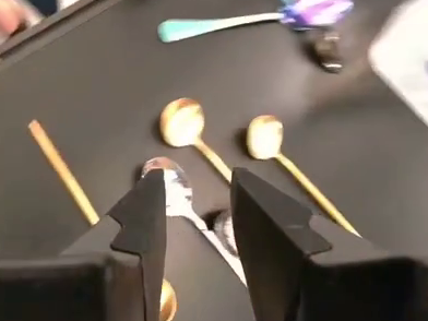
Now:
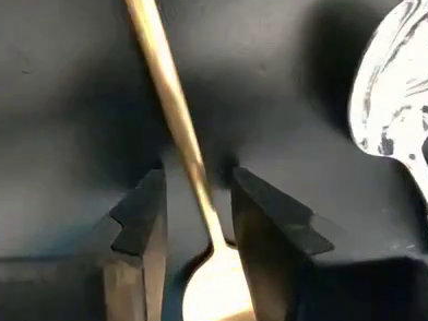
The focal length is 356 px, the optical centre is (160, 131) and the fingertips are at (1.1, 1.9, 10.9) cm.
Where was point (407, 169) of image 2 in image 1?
[190, 218]
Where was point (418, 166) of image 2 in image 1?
[194, 216]
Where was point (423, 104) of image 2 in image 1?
[185, 194]
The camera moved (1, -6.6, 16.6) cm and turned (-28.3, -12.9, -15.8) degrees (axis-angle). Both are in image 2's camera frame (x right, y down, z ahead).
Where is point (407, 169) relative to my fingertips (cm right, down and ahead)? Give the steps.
Match in image 1: (190, 218)
Lens distortion: small
Without the rotation = (190, 218) rotated by (28.3, 12.9, 15.8) degrees = (273, 57)
Disparity in x = 273 − 407 = -134 px
Pixels from centre = 273 − 160 = 113 px
Depth = (focal length × move right − pixels from centre × move ahead) ÷ disparity = (356 × 1 − 113 × 16.6) ÷ (-134) = (356 − 1875.8) ÷ (-134) = -1519.8 ÷ (-134) = 11.3 cm
Right of the camera ≈ 8.0 cm
Down from the camera ≈ 1.2 cm
Offset = (right, down, depth) − fingertips = (8.0, 1.2, 11.3) − (1.1, 1.9, 10.9) = (6.9, -0.7, 0.4) cm
Is that point where the fingertips would close? no
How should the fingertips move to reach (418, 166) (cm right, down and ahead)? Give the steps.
Match in image 1: (194, 216)
Lens distortion: small
Without the rotation = (194, 216) rotated by (28.3, 12.9, 15.8) degrees = (278, 56)
Disparity in x = 278 − 418 = -140 px
Pixels from centre = 278 − 160 = 118 px
Depth = (focal length × move right − pixels from centre × move ahead) ÷ disparity = (356 × 1 − 118 × 16.6) ÷ (-140) = (356 − 1958.8) ÷ (-140) = -1602.8 ÷ (-140) = 11.4 cm
Right of the camera = (x − centre x) × depth ÷ focal length = (418 − 160) × 11.4 ÷ 356 = 8.3 cm
Down from the camera = (y − centre y) × depth ÷ focal length = (166 − 131) × 11.4 ÷ 356 = 1.1 cm
Offset = (right, down, depth) − fingertips = (8.3, 1.1, 11.4) − (1.1, 1.9, 10.9) = (7.2, -0.8, 0.5) cm
Is that point where the fingertips would close? no
